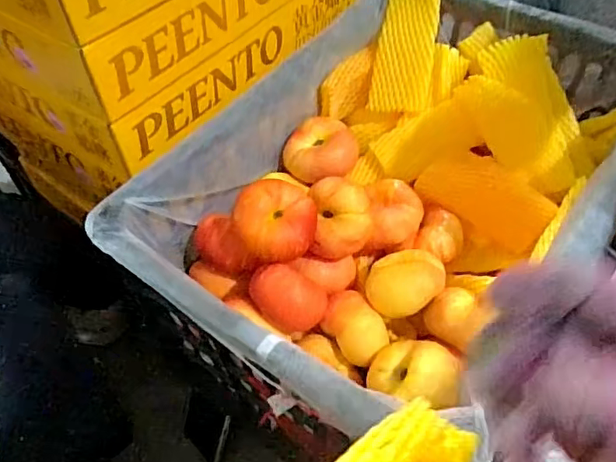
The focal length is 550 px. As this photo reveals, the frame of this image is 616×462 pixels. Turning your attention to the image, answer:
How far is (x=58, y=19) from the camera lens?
40.6 cm

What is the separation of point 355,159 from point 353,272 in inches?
4.85

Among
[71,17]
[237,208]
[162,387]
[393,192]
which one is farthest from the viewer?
[162,387]

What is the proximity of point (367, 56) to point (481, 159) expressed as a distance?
17.6 centimetres

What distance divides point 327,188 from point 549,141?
238 mm

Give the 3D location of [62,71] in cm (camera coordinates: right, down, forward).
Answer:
(-20.7, -13.4, 46.5)

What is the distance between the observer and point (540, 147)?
55.8 centimetres

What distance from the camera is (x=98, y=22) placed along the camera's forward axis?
0.420 meters

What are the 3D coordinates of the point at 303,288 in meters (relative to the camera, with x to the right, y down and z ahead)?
(-0.004, 0.050, 0.473)

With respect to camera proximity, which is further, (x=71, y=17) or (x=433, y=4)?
(x=433, y=4)

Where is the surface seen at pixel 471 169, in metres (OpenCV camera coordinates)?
(0.177, -0.067, 0.595)

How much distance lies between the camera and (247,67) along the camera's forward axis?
0.588 meters

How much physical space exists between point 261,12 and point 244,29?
0.029m

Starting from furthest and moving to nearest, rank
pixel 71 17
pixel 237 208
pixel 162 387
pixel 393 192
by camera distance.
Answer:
pixel 162 387, pixel 393 192, pixel 237 208, pixel 71 17

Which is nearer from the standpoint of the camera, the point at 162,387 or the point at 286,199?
the point at 286,199

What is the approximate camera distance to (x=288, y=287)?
467mm

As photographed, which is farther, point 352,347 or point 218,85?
point 218,85

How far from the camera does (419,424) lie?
9.74 inches

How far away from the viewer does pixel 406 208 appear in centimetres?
54.7

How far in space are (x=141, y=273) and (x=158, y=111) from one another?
0.596 ft

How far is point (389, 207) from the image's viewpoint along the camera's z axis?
545 mm

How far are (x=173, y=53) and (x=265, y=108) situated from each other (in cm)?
10.2

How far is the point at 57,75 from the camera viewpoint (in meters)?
0.478
